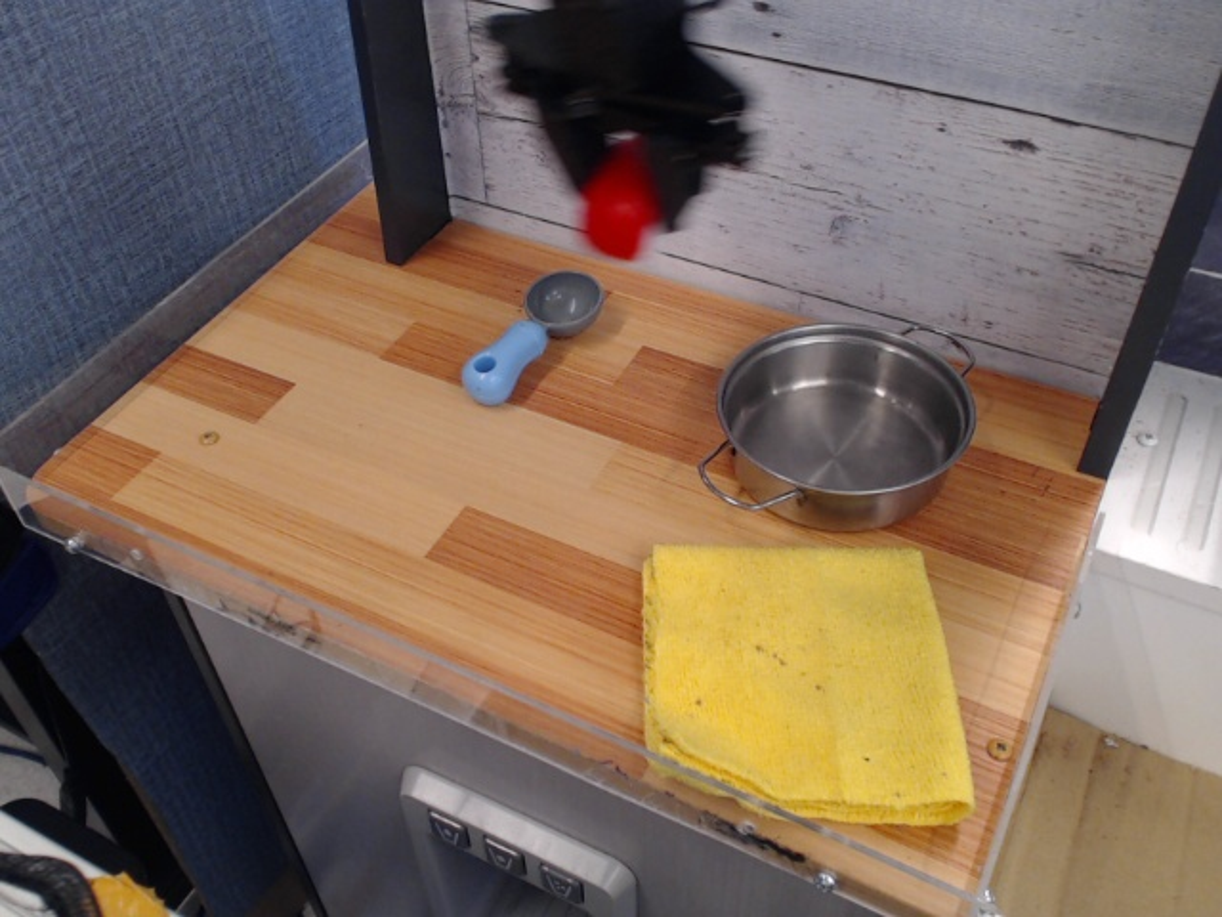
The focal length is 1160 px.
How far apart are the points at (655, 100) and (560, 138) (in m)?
0.053
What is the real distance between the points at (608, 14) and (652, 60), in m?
0.033
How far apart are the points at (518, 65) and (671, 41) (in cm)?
6.2
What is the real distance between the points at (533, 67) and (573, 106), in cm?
2.4
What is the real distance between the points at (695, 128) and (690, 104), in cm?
1.9
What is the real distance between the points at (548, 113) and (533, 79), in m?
0.017
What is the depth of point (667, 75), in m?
0.385
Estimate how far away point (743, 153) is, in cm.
39.2
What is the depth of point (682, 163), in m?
0.402
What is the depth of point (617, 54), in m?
0.370
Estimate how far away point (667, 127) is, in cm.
39.3
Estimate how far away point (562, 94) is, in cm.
41.2
